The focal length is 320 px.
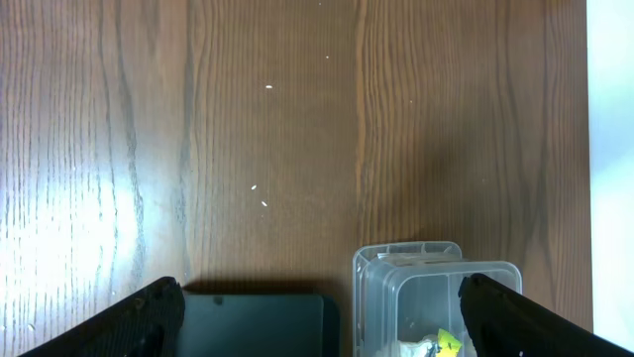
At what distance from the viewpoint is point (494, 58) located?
436mm

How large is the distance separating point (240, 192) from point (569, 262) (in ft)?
1.522

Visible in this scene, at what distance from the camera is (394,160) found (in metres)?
0.400

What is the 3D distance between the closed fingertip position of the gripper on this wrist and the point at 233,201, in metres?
0.277

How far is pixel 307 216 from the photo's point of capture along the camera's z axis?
37.4cm

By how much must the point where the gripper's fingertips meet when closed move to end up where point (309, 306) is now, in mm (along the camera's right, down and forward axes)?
(-10, 112, 272)

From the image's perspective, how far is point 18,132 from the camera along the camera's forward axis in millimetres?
314

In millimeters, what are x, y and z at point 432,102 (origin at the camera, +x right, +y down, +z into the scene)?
(146, -99, 414)

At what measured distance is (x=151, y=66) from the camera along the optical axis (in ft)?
1.123

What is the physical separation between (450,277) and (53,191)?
1.487 ft

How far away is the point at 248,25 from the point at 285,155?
15.4 cm

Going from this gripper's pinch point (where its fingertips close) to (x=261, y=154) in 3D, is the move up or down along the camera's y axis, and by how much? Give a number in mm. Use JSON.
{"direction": "up", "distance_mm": 62}

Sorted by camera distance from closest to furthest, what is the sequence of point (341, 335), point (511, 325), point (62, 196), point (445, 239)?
point (511, 325) → point (62, 196) → point (341, 335) → point (445, 239)

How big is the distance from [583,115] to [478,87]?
0.178m

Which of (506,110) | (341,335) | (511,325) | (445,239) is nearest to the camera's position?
(511,325)

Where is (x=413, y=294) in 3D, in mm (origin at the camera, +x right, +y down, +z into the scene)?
(117, 141, 395)

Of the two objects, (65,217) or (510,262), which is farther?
(510,262)

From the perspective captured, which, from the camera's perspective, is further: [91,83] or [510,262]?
[510,262]

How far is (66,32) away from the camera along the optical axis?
0.326m

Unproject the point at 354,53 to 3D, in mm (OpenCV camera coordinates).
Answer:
(43, -154, 392)

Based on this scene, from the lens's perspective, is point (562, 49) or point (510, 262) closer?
point (510, 262)

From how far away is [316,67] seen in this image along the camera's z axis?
0.382 metres

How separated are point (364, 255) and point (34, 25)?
424 millimetres

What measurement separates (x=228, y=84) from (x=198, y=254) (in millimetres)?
189

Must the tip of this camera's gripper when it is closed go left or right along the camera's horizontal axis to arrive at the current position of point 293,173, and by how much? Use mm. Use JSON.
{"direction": "left", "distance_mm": 28}

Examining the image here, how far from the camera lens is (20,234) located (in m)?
0.312

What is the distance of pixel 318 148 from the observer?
37.9cm
